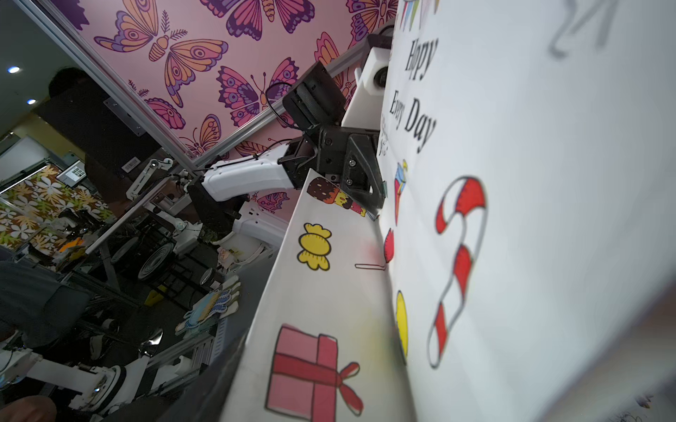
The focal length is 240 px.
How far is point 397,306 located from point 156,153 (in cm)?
92.8

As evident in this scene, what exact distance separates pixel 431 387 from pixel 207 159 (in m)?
0.779

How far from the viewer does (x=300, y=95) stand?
0.291 metres

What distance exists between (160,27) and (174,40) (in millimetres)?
32

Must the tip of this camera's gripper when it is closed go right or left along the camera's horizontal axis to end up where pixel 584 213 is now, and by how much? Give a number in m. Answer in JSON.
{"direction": "right", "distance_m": 0.040}

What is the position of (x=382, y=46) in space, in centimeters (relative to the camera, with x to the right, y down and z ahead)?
(4.2, -12.5, 19.8)

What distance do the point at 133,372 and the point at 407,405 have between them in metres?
1.050

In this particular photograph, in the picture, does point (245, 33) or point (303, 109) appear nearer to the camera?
point (303, 109)

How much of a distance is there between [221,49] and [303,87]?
46.0cm

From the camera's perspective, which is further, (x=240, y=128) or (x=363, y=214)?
(x=240, y=128)

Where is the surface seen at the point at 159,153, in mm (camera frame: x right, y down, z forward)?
(-571, -165, 784)

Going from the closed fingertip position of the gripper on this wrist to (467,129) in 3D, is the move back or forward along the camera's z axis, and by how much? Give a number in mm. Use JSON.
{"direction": "back", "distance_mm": 31}

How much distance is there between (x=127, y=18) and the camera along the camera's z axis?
0.536 m

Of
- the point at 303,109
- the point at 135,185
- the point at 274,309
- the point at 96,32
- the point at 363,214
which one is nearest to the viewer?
the point at 274,309

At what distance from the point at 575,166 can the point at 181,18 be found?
76.2 centimetres

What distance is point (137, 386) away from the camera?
29.09 inches

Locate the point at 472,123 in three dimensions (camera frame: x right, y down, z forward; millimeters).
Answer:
(36, -20, 62)

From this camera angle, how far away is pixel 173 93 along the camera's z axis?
0.625 meters

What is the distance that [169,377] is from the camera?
2.404ft

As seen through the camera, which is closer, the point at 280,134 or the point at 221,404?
the point at 221,404

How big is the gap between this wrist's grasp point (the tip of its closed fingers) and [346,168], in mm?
180

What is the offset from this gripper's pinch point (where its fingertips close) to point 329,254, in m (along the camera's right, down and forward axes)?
(-0.002, -0.027, 0.034)

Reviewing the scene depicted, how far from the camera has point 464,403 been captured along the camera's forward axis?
61 millimetres

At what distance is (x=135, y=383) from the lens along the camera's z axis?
29.29 inches

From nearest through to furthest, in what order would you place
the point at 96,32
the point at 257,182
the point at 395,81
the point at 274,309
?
the point at 274,309 < the point at 395,81 < the point at 257,182 < the point at 96,32

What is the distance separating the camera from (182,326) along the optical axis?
2.698 ft

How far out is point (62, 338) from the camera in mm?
1813
